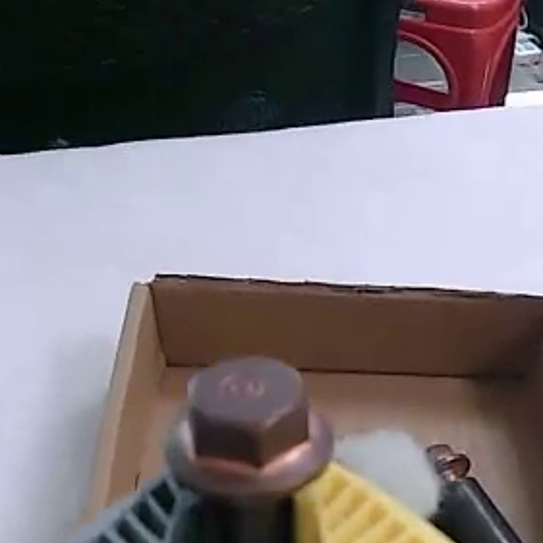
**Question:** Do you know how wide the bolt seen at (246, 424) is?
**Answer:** 1.6 centimetres

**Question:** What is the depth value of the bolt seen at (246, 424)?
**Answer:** 11.5 centimetres

